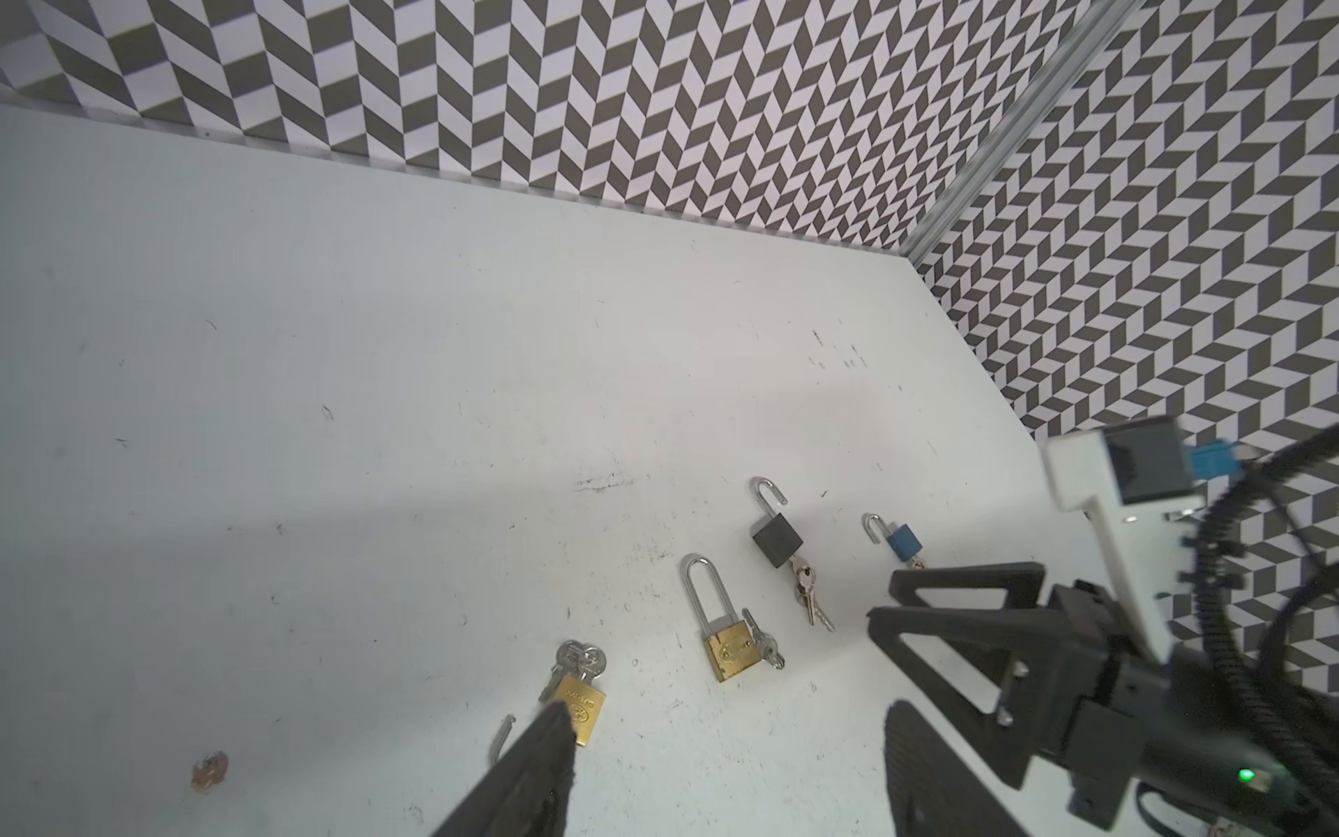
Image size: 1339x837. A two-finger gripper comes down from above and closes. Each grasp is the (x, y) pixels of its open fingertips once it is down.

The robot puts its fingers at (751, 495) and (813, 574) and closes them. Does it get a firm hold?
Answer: Yes

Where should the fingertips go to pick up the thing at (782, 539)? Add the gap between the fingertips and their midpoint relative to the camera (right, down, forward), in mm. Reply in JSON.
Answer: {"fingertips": [[752, 515], [796, 568]], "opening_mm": 50, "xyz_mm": [39, 59, 359]}

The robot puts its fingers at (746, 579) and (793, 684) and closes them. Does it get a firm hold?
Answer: No

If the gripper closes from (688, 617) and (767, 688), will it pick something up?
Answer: Yes

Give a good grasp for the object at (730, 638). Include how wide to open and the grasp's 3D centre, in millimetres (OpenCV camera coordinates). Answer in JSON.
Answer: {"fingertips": [[695, 668], [759, 634]], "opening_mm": 51, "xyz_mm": [3, 114, 300]}

